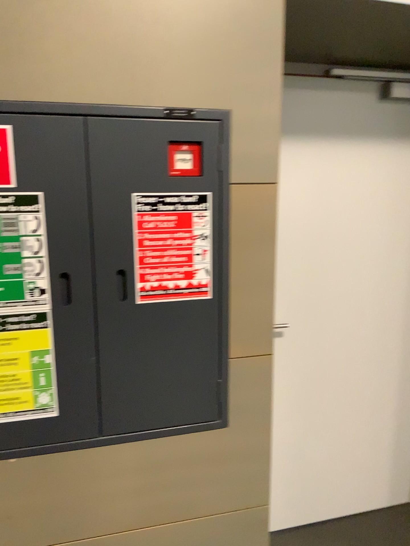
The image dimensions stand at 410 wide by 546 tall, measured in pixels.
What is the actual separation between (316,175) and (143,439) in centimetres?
120

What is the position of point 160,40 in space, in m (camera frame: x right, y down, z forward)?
(-0.11, -0.56, 1.12)

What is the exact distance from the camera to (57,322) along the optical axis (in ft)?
3.89

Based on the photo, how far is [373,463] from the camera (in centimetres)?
217

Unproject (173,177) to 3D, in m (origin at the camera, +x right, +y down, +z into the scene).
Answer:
(-0.08, -0.24, 1.19)

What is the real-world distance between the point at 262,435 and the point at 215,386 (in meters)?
0.22

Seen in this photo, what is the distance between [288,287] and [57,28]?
1264mm

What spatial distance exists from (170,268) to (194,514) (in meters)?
0.77

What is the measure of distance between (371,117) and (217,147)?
973 mm

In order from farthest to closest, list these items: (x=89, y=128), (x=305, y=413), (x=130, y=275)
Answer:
(x=305, y=413), (x=130, y=275), (x=89, y=128)

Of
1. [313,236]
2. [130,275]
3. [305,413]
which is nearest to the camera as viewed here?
[130,275]

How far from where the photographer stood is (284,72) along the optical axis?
1.71 metres

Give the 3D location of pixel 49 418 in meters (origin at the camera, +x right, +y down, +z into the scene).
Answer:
(-0.42, 0.41, 1.23)

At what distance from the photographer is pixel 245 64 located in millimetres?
1186

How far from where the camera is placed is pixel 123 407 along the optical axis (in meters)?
1.27

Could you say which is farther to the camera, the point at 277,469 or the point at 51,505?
the point at 277,469

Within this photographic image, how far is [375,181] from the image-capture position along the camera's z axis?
1906 millimetres

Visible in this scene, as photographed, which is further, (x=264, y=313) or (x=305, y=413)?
(x=305, y=413)

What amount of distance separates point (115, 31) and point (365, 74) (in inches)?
44.1

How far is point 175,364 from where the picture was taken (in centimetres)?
129

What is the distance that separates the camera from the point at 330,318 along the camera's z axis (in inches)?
77.7

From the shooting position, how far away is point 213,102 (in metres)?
1.17

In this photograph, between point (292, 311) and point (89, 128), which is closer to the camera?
point (89, 128)
